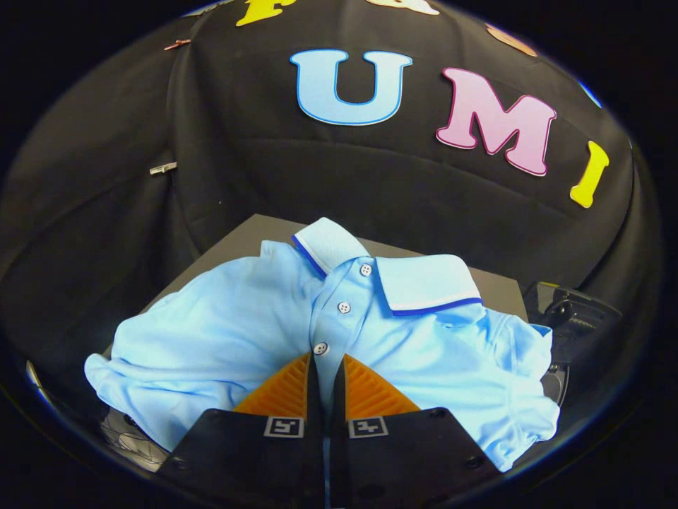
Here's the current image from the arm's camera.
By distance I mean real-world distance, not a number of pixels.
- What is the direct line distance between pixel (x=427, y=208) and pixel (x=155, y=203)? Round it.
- 88 cm
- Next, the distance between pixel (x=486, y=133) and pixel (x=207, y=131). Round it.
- 82 cm
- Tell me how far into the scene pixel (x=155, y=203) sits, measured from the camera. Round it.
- 58 cm
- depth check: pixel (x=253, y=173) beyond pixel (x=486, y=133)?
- Yep
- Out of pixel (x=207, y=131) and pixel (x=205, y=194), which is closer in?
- Pixel (x=207, y=131)
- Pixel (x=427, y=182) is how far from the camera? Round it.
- 59 cm
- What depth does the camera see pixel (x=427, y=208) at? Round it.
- 64 cm
